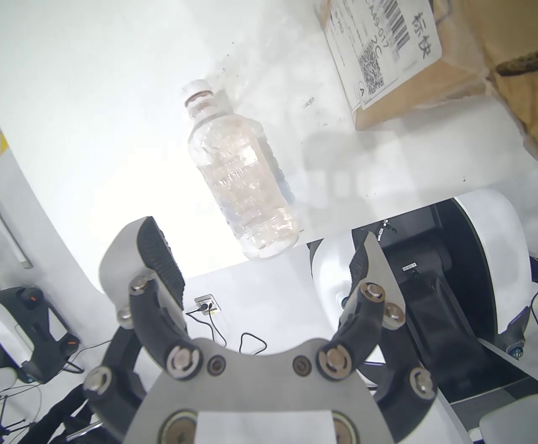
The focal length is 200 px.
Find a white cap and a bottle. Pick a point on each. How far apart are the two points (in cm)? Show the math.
White cap: pixel (195, 87), depth ≈ 17.8 cm
Bottle: pixel (225, 148), depth ≈ 18.7 cm
Offset across the image ≈ 6.0 cm
Depth offset = 18.7 - 17.8 = 0.9 cm
Distance = sqrt(offset across the image^2 + depth offset^2) = sqrt(6.0^2 + 0.9^2) = 6.1 cm
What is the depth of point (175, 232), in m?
0.282
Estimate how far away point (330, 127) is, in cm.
20.9
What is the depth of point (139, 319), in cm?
6.9
